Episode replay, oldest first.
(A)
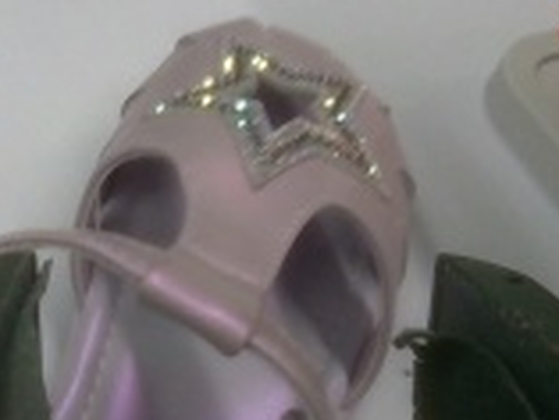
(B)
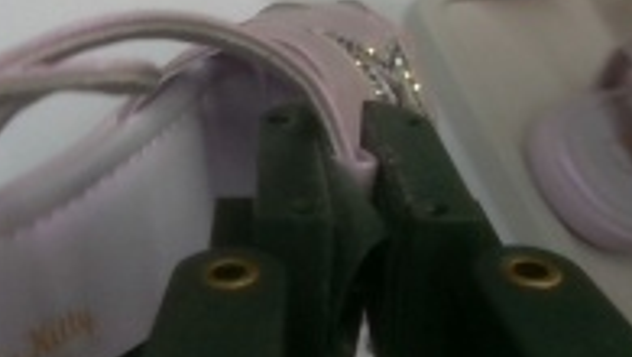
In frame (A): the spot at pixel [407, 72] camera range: 0.246 metres
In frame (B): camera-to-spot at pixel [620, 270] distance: 0.233 metres
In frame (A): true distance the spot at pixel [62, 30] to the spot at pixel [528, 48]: 0.138 metres
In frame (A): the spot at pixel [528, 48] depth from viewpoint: 0.245 metres
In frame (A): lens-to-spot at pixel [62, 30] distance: 0.227 metres
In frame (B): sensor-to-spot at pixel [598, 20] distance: 0.299 metres
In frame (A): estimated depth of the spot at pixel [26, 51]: 0.219 metres
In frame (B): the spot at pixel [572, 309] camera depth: 0.069 metres
